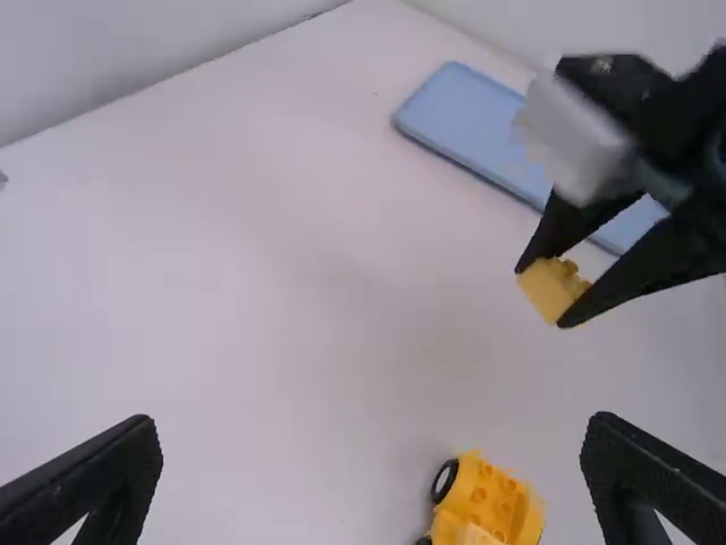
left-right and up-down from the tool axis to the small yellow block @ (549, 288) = 9.3 cm to the right / 3.6 cm down
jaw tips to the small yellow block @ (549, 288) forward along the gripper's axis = 13.7 cm
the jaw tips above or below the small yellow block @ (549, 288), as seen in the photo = below
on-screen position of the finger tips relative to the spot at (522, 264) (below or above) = below
